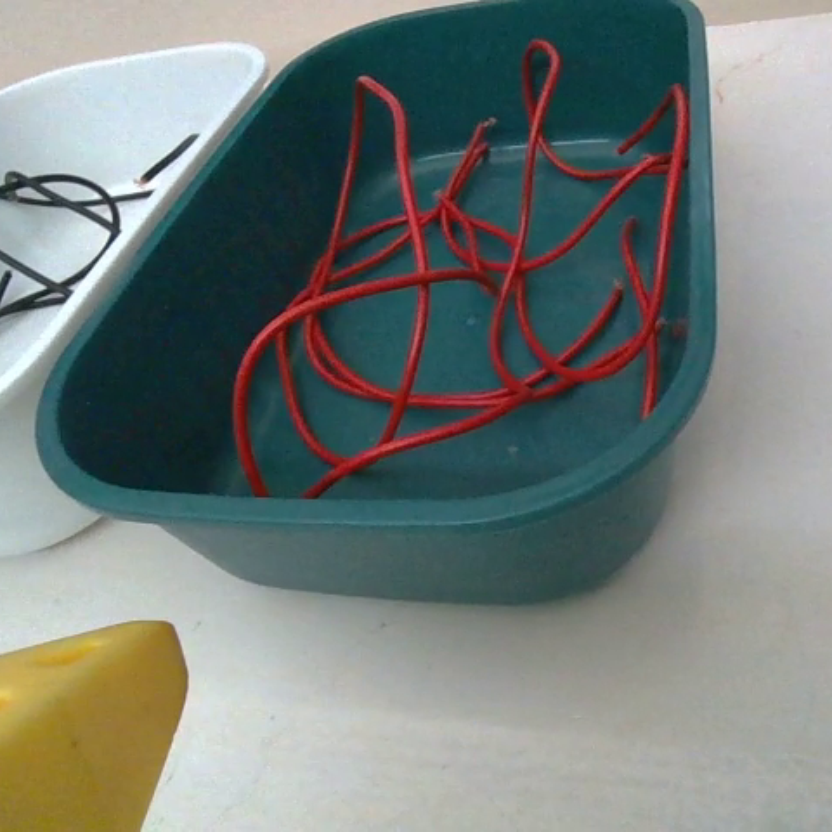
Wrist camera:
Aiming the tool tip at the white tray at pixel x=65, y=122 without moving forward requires twenty-three centimetres left and five centimetres up.
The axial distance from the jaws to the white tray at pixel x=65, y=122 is thirty centimetres.
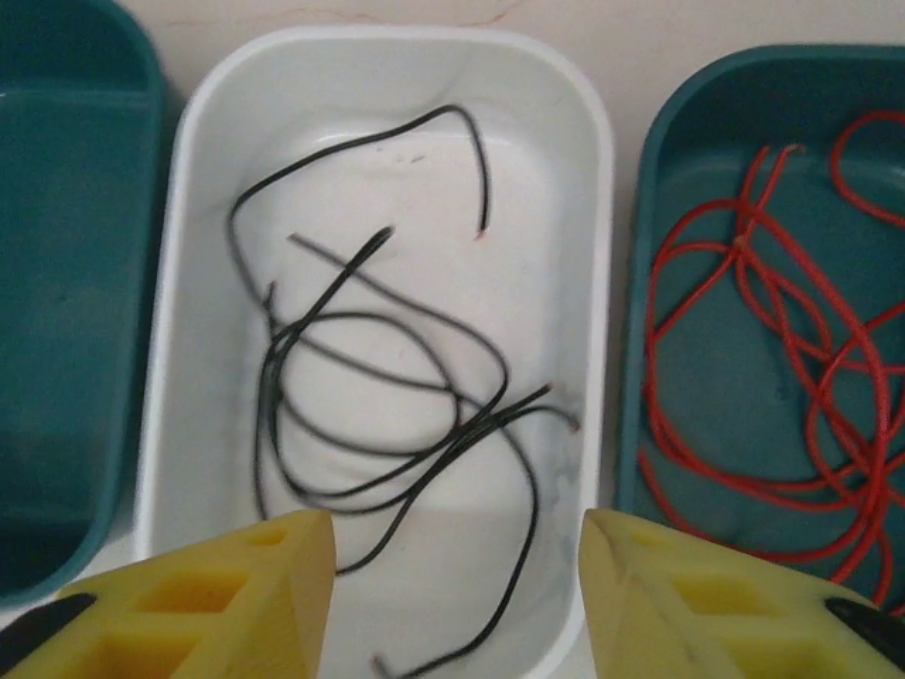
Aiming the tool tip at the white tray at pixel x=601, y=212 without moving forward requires five centimetres right and two centimetres up.
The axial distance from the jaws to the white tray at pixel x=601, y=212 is thirteen centimetres.
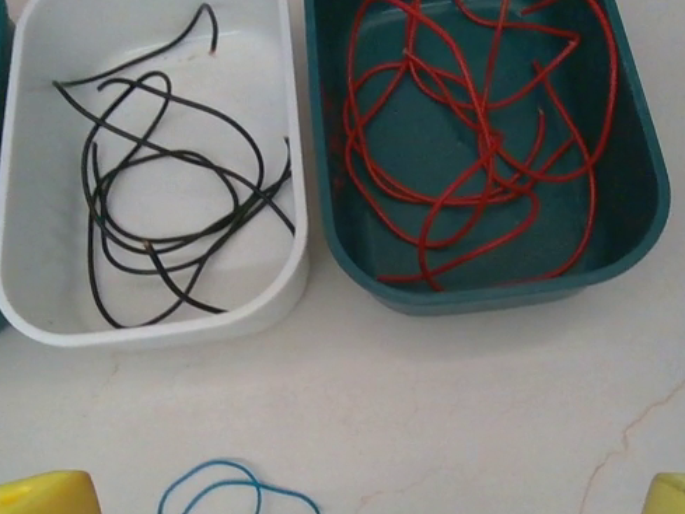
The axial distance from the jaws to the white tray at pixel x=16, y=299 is eighteen centimetres.
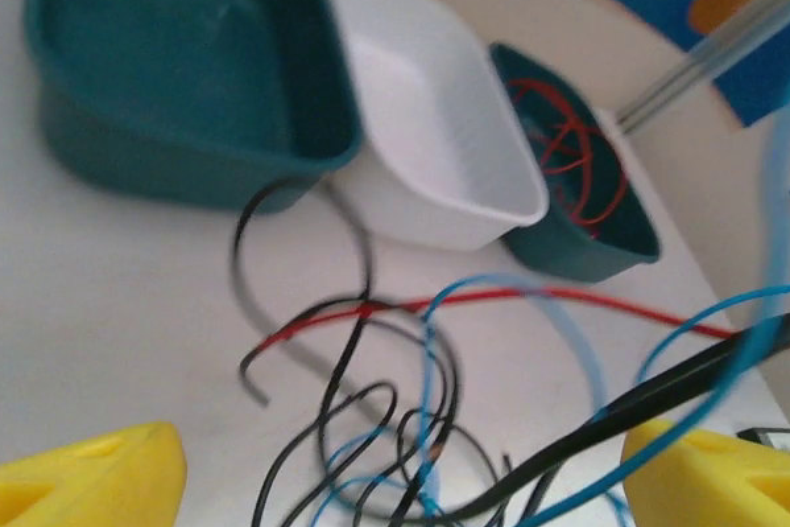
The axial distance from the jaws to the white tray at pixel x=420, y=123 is forty centimetres.
